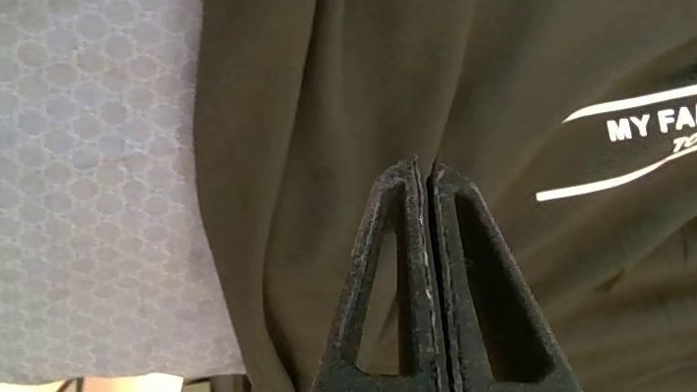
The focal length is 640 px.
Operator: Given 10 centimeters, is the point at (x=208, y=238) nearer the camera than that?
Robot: no
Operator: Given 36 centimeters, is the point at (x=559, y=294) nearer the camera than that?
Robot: yes
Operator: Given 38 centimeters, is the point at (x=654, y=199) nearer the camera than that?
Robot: yes
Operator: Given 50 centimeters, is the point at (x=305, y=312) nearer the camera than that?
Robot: yes
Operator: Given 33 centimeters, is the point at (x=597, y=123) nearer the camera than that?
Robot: yes
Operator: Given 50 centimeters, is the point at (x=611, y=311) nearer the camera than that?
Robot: yes
